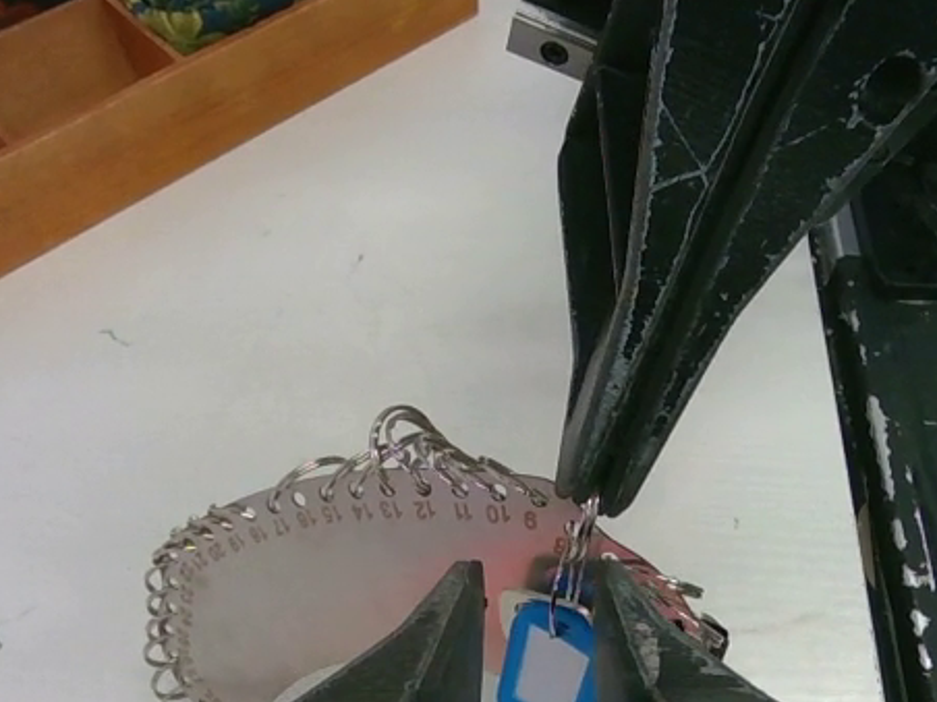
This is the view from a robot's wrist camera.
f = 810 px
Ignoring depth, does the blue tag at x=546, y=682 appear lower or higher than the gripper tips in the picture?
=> Lower.
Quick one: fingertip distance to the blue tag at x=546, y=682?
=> About 3 centimeters.
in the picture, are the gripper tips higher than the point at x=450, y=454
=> No.
